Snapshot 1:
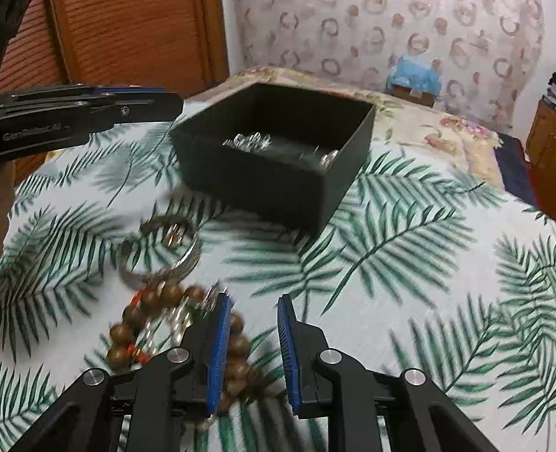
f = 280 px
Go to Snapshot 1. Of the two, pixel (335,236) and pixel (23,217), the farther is pixel (23,217).
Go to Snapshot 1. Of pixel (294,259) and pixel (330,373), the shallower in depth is pixel (330,373).
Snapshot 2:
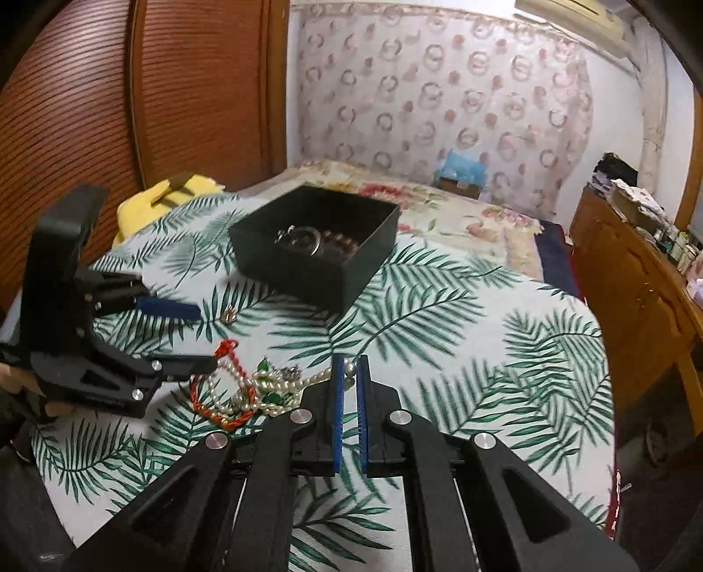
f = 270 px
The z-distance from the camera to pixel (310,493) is 127 mm.
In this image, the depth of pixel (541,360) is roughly 197 mm.
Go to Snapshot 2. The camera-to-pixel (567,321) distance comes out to 230 mm.
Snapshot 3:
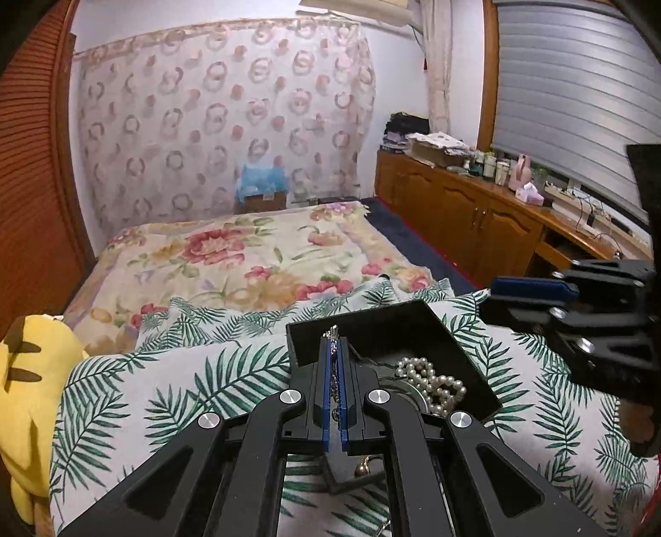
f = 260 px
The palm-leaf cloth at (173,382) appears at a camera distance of 198 mm.
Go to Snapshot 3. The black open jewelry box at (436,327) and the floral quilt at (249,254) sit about 851 mm from each other.
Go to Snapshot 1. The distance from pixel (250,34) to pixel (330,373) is 2429 mm.
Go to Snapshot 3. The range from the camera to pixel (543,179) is 1113 mm.
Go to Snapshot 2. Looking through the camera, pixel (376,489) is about 130 mm away.
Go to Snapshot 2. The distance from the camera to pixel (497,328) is 225 mm.
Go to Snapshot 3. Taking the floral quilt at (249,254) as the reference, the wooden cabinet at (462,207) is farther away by 433 mm.
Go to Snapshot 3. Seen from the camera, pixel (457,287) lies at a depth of 819 mm.
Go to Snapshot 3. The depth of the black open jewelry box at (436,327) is 213 mm.
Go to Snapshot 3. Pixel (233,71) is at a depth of 1356 mm.
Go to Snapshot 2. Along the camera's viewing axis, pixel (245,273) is 265 mm out.
